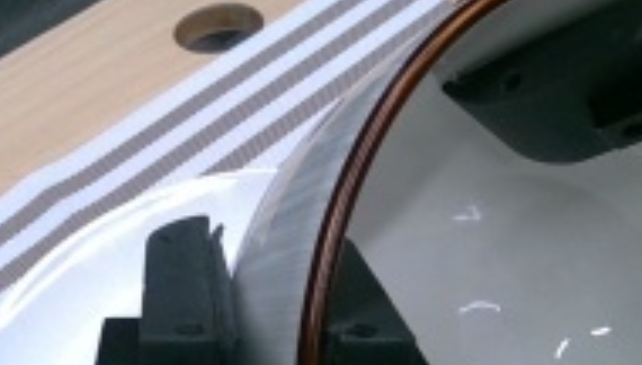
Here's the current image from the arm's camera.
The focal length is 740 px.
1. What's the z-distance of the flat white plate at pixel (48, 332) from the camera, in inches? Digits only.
10
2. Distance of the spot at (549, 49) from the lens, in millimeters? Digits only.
102
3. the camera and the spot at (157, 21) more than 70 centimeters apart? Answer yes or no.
no
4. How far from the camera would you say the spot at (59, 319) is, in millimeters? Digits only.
248
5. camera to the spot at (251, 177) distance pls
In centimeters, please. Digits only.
29
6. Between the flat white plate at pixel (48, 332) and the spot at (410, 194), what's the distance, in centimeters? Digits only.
16
